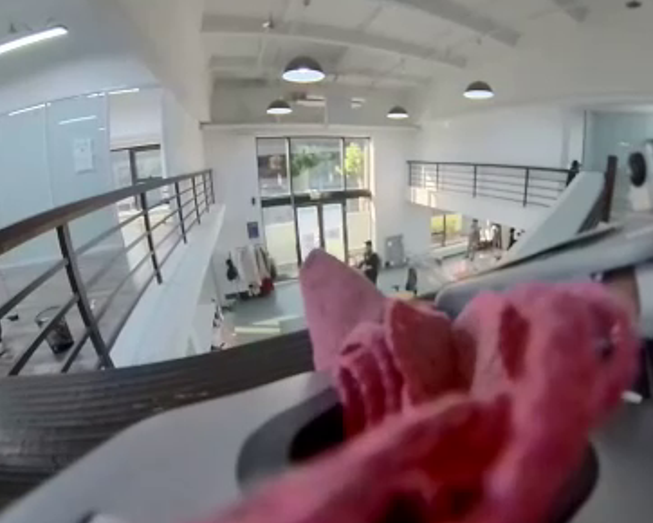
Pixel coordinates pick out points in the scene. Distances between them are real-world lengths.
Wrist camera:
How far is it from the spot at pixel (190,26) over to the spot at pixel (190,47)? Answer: 0.33 m
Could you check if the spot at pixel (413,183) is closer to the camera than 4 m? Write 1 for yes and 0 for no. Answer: 0
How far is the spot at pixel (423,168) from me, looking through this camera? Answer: 7.11 m
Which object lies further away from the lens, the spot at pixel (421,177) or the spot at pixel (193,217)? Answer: the spot at pixel (421,177)
